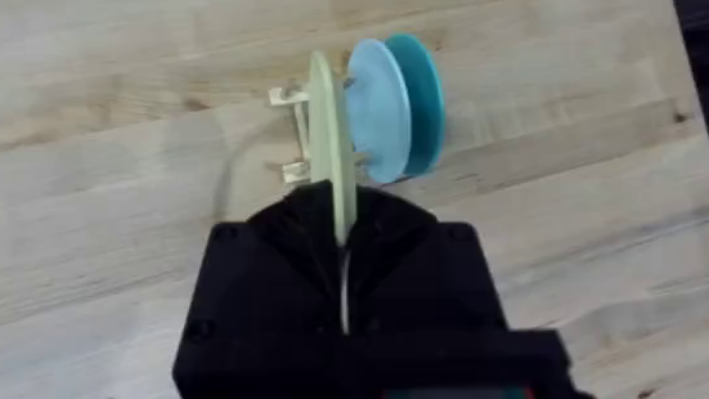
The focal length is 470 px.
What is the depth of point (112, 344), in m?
0.39
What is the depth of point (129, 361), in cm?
38.9
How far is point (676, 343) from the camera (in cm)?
47.9
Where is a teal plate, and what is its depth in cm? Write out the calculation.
Position in the image: (412, 55)
Edge pixels: (409, 33), (429, 168)
Apparent size = sqrt((429 - 409)^2 + (168 - 33)^2) = 136 px
Real size: about 10.1 cm
Depth = focal length * real size / apparent size = 470 * 10.1 / 136 = 34.9 cm
